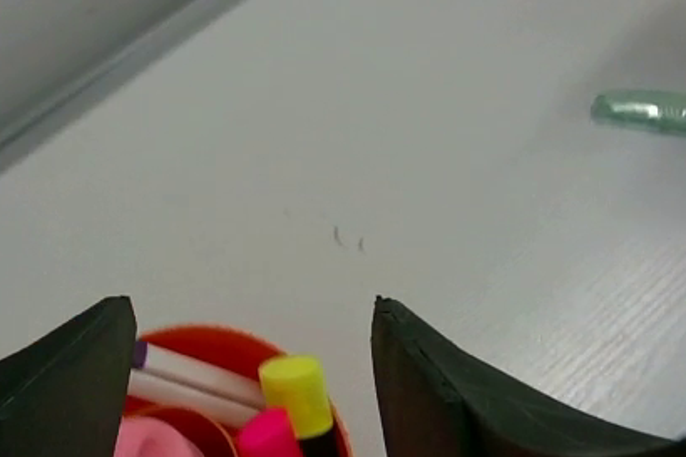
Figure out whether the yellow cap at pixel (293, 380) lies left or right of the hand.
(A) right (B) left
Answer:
A
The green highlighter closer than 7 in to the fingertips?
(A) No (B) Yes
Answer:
A
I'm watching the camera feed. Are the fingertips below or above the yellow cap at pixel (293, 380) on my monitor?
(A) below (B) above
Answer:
B
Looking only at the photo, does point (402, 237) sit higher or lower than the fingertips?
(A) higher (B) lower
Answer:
A
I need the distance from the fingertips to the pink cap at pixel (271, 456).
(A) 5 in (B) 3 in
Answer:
A
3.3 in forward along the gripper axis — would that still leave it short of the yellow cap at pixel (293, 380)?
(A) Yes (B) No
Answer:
B
